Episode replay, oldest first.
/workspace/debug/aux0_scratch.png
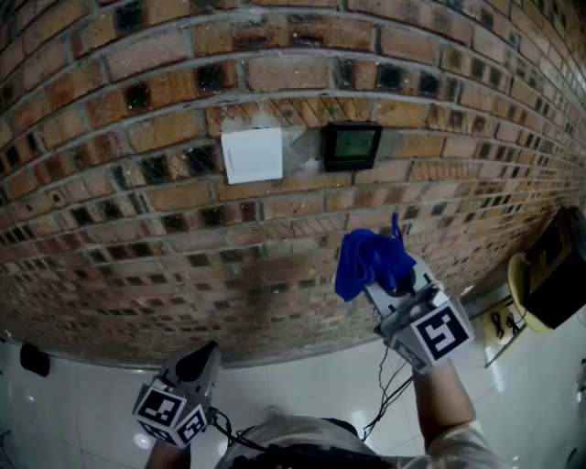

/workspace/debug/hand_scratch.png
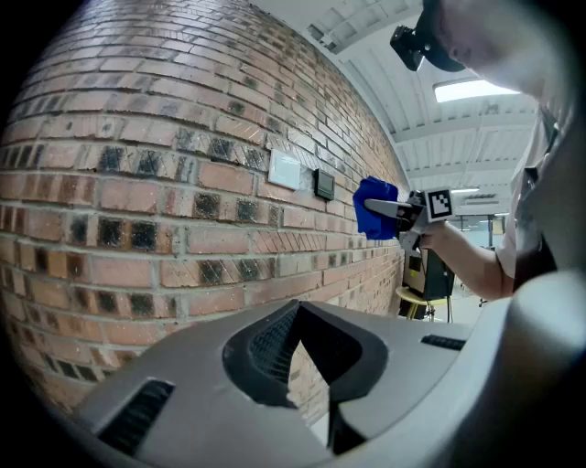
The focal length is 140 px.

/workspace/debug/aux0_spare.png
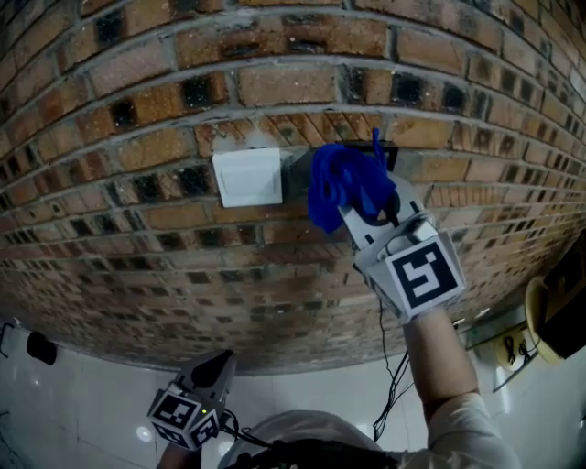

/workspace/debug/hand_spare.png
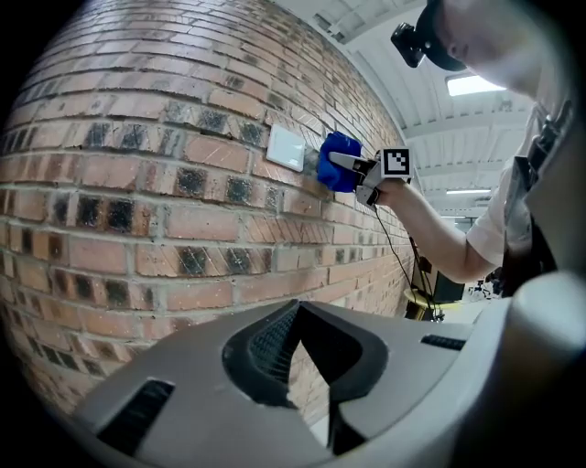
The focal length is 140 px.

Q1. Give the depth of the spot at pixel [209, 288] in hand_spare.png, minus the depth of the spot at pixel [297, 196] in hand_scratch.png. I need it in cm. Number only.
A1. -16.3

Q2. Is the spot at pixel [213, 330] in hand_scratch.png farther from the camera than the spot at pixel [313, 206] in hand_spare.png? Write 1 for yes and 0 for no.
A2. 0

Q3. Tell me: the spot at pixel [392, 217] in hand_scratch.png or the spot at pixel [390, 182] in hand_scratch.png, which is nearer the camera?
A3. spot at pixel [392, 217] in hand_scratch.png

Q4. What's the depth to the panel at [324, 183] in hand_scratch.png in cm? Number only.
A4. 42.5

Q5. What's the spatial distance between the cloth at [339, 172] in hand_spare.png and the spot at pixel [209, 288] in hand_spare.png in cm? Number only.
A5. 36.3

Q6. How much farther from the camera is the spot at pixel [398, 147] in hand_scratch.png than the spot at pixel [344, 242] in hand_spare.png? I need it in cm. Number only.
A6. 133.1

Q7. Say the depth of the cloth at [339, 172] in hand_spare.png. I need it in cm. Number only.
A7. 30.8

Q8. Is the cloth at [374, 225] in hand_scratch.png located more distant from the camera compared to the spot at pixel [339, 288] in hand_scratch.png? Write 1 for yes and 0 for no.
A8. 0

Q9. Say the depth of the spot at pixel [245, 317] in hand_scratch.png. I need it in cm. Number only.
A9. 7.8

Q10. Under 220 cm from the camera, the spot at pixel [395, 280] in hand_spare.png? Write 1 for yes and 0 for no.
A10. 1

